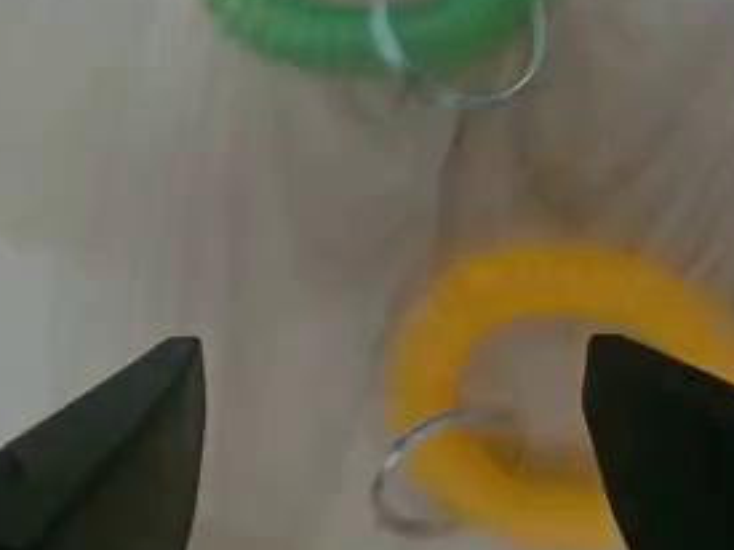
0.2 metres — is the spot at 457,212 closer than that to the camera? yes
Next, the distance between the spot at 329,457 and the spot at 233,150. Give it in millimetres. approx 52 millimetres
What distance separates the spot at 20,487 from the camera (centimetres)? The camera is 6.7 centimetres from the spot at 20,487.
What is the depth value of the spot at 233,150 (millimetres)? It's roughly 127 millimetres from the lens.
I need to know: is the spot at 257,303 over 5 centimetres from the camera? yes
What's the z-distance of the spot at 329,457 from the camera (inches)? I'd say 5.6 inches.
